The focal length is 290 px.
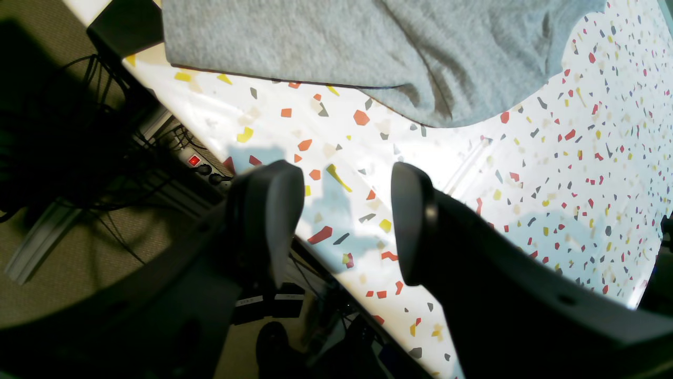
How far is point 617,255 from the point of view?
0.41m

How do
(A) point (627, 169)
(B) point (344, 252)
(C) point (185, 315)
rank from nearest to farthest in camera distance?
(C) point (185, 315) < (B) point (344, 252) < (A) point (627, 169)

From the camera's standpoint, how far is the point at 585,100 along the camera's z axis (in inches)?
14.05

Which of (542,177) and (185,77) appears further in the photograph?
(542,177)

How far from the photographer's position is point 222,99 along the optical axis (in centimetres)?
20.5

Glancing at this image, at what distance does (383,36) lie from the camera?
243 mm

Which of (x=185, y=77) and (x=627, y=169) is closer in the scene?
(x=185, y=77)

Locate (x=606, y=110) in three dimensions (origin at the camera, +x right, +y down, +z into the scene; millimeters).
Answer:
(354, -105, 375)

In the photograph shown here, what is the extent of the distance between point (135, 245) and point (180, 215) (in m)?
0.15

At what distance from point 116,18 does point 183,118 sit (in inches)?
2.70

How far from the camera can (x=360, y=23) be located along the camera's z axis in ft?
0.77

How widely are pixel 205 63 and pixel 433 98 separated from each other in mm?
195

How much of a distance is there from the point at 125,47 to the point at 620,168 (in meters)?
0.58

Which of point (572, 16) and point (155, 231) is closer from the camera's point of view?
point (572, 16)

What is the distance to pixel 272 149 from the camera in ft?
0.73

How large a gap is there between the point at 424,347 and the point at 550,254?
0.20 m

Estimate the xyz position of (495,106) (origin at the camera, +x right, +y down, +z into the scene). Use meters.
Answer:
(0.164, -0.086, 0.298)

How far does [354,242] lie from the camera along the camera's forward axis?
0.837 feet

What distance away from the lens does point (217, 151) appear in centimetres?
20.7

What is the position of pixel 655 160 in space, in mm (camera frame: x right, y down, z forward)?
(492, -45, 437)

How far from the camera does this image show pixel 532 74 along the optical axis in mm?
313

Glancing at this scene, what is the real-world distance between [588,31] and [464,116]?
23.0cm

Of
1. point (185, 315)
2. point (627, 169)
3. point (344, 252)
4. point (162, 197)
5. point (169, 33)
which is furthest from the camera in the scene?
point (162, 197)
